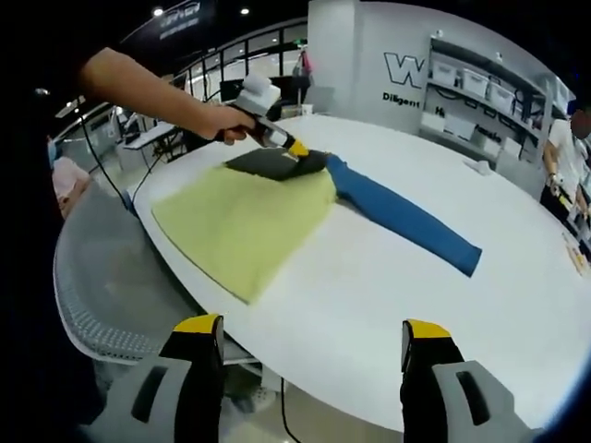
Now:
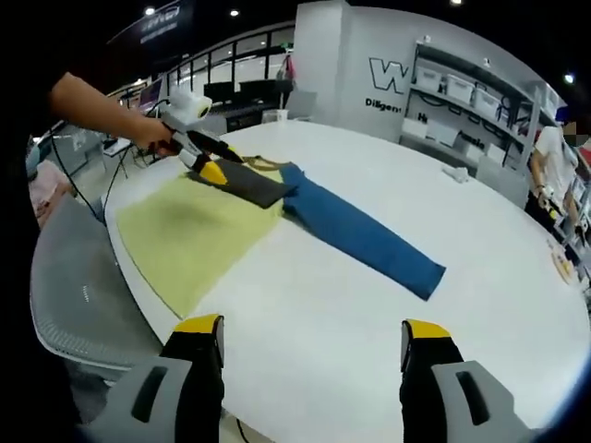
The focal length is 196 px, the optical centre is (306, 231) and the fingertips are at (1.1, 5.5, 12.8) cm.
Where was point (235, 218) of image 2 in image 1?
[286, 205]
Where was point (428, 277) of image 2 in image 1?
[468, 257]
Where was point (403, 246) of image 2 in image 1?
[444, 229]
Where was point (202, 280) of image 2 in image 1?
[264, 264]
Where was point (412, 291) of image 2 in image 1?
[457, 268]
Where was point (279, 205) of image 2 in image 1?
[332, 191]
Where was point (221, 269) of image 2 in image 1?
[283, 253]
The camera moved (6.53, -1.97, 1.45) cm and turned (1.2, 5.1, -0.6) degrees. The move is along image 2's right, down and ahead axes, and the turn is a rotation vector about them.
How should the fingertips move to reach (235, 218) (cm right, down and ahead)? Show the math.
Match in image 1: (286, 205)
Lens distortion: too large to triangulate
Estimated depth: about 33.9 cm
Right of the camera: about -13.0 cm
Down from the camera: about -2.4 cm
Offset = (right, down, depth) - fingertips = (-13.0, -2.4, 33.9) - (1.1, 5.5, 12.8) = (-14.1, -7.9, 21.1) cm
If I closed now, would that point be between the fingertips? no
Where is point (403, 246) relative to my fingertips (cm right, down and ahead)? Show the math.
Match in image 1: (444, 229)
Lens distortion: too large to triangulate
Estimated depth: about 31.0 cm
Right of the camera: about 16.8 cm
Down from the camera: about 2.7 cm
Offset = (right, down, depth) - fingertips = (16.8, 2.7, 31.0) - (1.1, 5.5, 12.8) = (15.7, -2.8, 18.2) cm
If I closed now, would that point be between the fingertips? no
